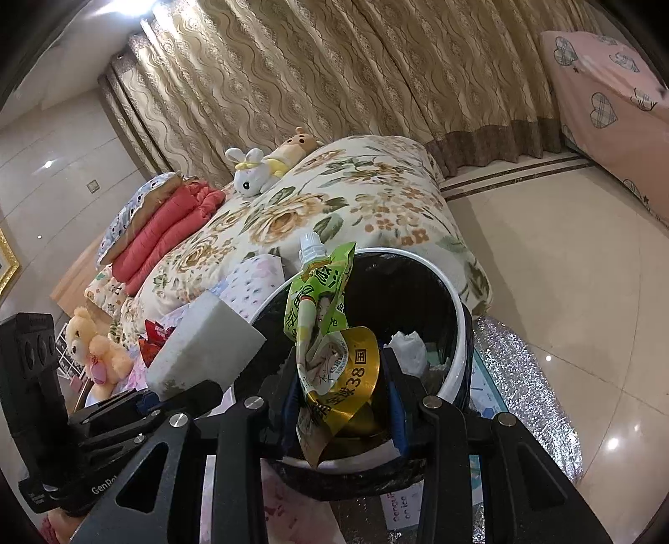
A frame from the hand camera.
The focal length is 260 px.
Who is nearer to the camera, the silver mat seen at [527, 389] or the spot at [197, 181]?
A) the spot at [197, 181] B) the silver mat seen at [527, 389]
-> B) the silver mat seen at [527, 389]
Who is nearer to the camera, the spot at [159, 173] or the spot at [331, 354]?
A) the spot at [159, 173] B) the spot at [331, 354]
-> B) the spot at [331, 354]
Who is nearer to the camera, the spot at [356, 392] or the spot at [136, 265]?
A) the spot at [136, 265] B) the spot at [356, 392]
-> B) the spot at [356, 392]
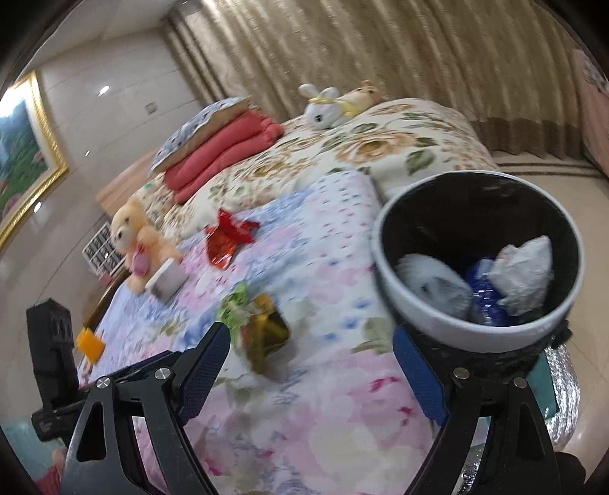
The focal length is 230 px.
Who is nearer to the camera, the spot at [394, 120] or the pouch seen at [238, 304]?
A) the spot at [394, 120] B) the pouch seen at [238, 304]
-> B) the pouch seen at [238, 304]
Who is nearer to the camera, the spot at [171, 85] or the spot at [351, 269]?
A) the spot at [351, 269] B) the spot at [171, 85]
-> A) the spot at [351, 269]
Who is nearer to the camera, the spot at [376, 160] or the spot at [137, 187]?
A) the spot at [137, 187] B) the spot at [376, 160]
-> B) the spot at [376, 160]
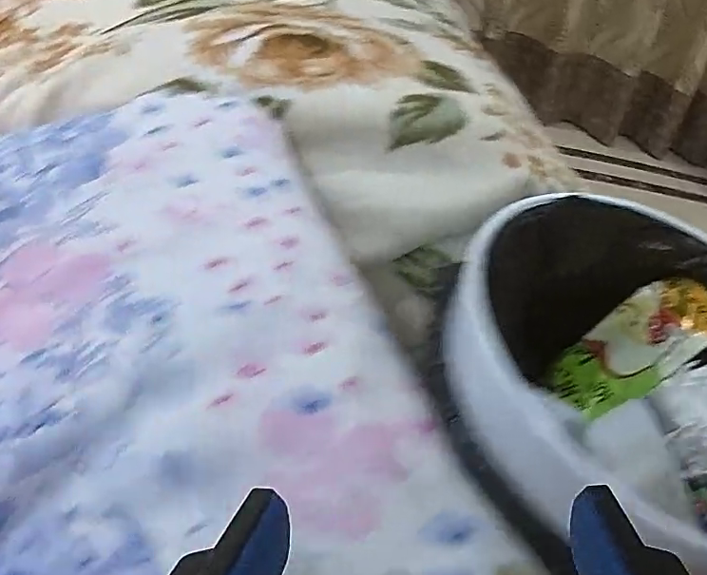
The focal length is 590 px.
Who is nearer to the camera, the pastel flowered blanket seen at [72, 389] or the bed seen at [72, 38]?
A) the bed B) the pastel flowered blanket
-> B) the pastel flowered blanket
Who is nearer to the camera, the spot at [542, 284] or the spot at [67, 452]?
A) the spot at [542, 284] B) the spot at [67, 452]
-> B) the spot at [67, 452]
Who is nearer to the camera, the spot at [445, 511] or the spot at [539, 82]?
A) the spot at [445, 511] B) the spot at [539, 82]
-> A) the spot at [445, 511]
